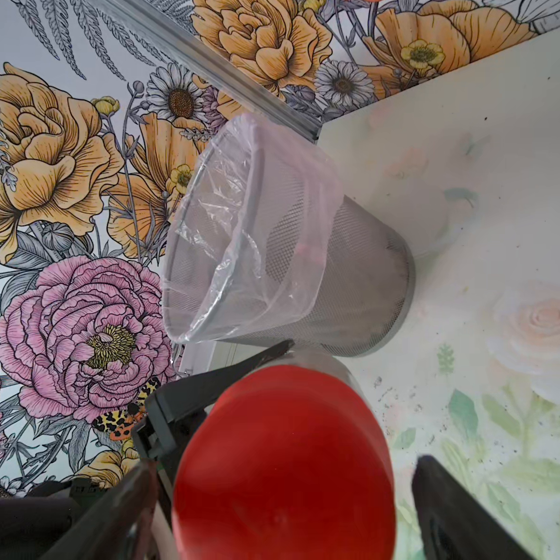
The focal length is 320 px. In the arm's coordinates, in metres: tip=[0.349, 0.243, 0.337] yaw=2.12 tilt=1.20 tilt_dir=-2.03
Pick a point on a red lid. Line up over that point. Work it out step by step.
Red lid: pixel (284, 490)
Going straight down, the gripper lands at: (286, 470)
Offset right in the image ≈ 0.012 m
Offset up in the image ≈ -0.004 m
Image right, in the arm's axes = (cos(yaw), sin(yaw)) = (cos(2.12), sin(2.12)) = (-0.522, 0.853)
Image up, in the arm's axes = (-sin(yaw), cos(yaw)) = (-0.853, -0.522)
Move = offset right * image right + offset up * image up = 0.012 * (-0.522, 0.853) + (-0.004) * (-0.853, -0.522) = (-0.003, 0.012) m
Goal = tip + move = (0.349, 0.243) + (-0.003, 0.012) = (0.346, 0.255) m
Length of the move = sqrt((-0.003)^2 + 0.012^2) = 0.012 m
Lined up already (within 0.02 m)? 0.012 < 0.02, so yes
